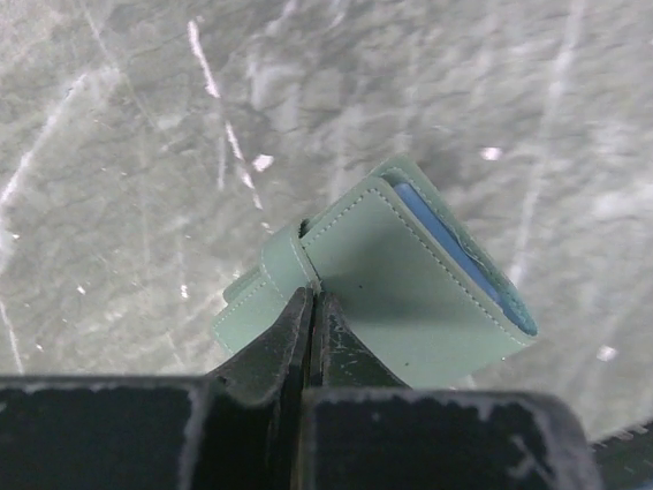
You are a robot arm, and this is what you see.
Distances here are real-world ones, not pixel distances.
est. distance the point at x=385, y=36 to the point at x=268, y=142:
7 centimeters
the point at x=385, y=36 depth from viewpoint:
20 centimeters
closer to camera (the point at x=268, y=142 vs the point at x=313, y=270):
the point at x=313, y=270
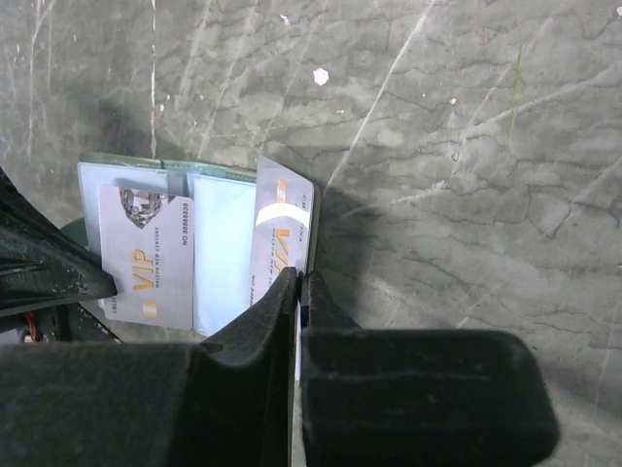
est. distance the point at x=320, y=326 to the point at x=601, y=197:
9 centimeters
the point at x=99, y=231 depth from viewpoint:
22 centimeters
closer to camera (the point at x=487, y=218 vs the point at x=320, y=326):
the point at x=320, y=326
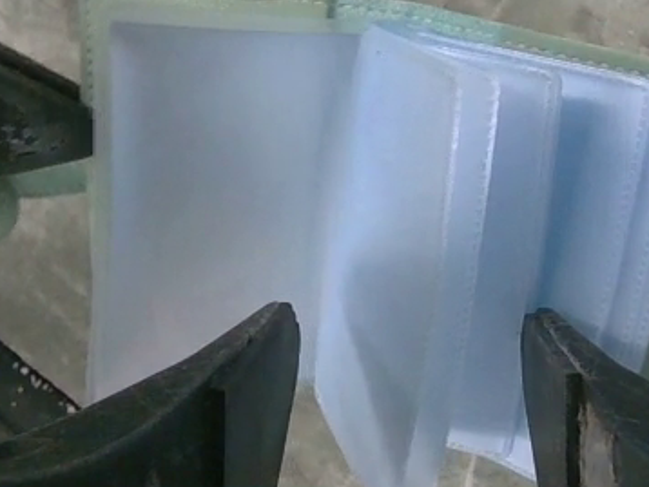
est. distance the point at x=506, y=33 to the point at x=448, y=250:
5 centimeters
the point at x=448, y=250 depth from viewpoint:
14 centimeters
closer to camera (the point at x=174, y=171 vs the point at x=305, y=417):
the point at x=174, y=171
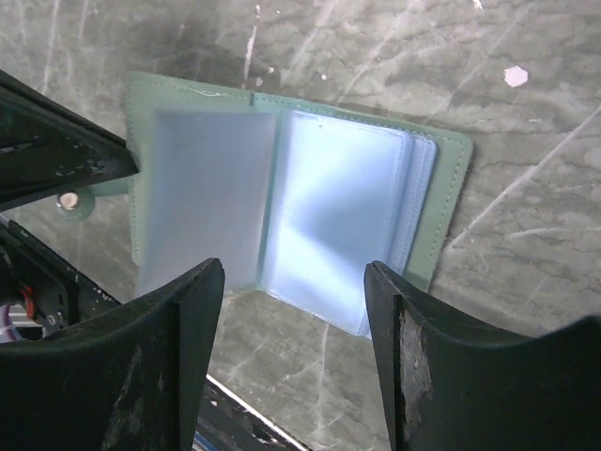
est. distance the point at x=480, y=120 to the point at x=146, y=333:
13 centimeters
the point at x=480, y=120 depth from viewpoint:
14 centimeters
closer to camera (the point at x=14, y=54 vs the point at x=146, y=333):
the point at x=146, y=333
